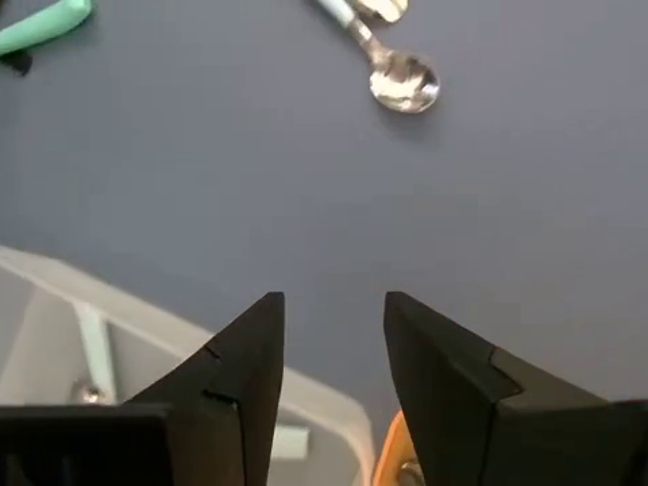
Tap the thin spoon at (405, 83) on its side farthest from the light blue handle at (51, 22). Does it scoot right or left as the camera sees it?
left
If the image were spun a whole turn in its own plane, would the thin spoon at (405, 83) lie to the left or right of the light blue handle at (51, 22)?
right
